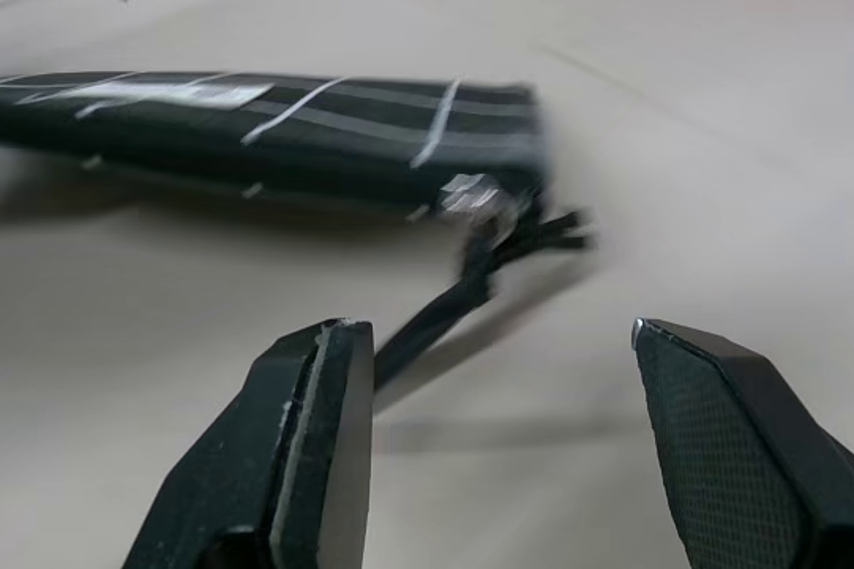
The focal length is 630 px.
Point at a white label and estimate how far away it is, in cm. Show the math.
Position in the image: (209, 94)
Opposite edges: (56, 96), (259, 96)
Size in the image = 259 − 56 = 203 px
Actual size ≈ 6.1 cm
Distance = focal length × actual size / size in the image = 630 × 6.1 / 203 = 18.9 cm
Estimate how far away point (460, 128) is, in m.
0.189
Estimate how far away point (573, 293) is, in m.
0.186
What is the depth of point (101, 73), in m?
0.205
